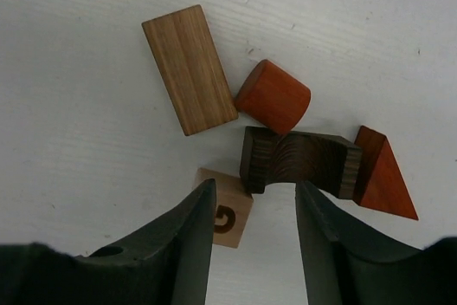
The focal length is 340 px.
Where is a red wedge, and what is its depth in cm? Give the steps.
Pixel: (381, 174)
Opposite edges: (354, 186), (399, 169)
Apparent size = √((399 - 354)² + (186 - 169)²) = 48 px
True size ≈ 2.5 cm
Distance from the camera = focal length × true size / apparent size = 340 × 2.5 / 48 = 17.7 cm
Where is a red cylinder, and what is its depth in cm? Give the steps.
Pixel: (273, 96)
Opposite edges: (246, 80), (301, 117)
Apparent size = √((301 - 246)² + (117 - 80)²) = 66 px
True size ≈ 3.2 cm
Distance from the camera = focal length × true size / apparent size = 340 × 3.2 / 66 = 16.5 cm
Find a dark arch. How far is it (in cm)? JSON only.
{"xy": [300, 162], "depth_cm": 17.4}
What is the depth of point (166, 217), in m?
0.101
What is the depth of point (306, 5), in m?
0.173
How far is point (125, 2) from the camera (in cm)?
15.4
